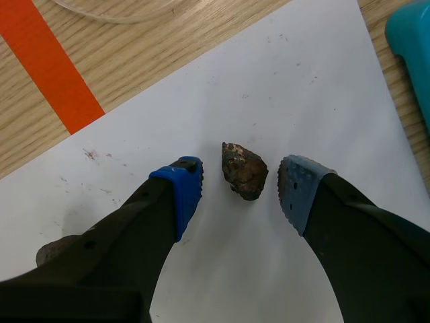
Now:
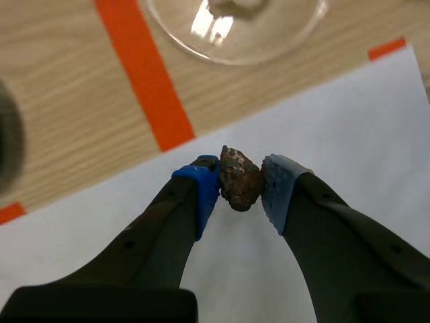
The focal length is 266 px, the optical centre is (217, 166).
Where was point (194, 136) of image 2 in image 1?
[102, 112]
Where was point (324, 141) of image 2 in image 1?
[250, 102]
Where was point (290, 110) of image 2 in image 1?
[205, 68]
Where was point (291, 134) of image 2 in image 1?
[210, 98]
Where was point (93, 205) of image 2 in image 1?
[12, 198]
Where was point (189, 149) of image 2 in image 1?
[98, 127]
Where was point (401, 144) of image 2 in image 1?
[342, 95]
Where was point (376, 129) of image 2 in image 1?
[311, 80]
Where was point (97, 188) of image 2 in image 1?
[11, 180]
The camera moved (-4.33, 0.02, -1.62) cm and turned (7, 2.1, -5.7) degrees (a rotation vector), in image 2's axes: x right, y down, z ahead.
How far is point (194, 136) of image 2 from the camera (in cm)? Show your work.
Same point in image 1: (102, 112)
Lens distortion: small
With the camera's turn undone = (102, 112) rotated by (-7, -2.1, 5.7) degrees = (97, 133)
Shift in x = 97 - 194 = -97 px
Pixels from centre = 97 - 217 = -120 px
Depth = (focal length · move right - pixels from centre · move ahead) / shift = (266 · (-4.33) - (-120) · (-1.62)) / (-97) = (-1151.78 - 194.4) / (-97) = -1346.18 / (-97) = 13.9 cm
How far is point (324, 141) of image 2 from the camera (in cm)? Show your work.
Same point in image 1: (250, 102)
Lens distortion: small
With the camera's turn undone = (250, 102) rotated by (-7, -2.1, 5.7) degrees = (244, 139)
Shift in x = 244 - 324 = -80 px
Pixels from centre = 244 - 217 = 27 px
Depth = (focal length · move right - pixels from centre · move ahead) / shift = (266 · (-4.33) - 27 · (-1.62)) / (-80) = (-1151.78 - (-43.74)) / (-80) = -1108.04 / (-80) = 13.9 cm
